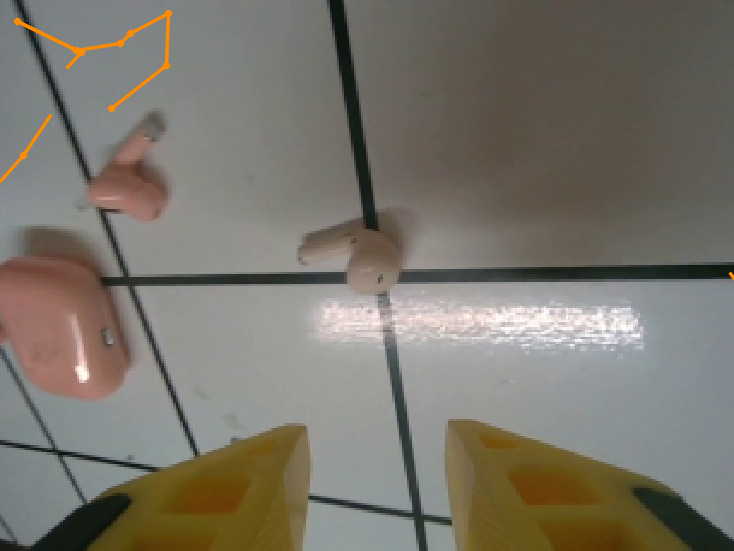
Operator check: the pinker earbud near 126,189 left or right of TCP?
It's left for the pinker earbud near 126,189.
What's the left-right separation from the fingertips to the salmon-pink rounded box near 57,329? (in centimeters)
Probably 11.5 cm left.
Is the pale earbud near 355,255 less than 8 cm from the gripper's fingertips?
yes
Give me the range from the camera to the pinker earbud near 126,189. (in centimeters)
Around 13.7 cm.
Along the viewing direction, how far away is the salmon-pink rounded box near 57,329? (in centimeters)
The depth is 16.4 cm.
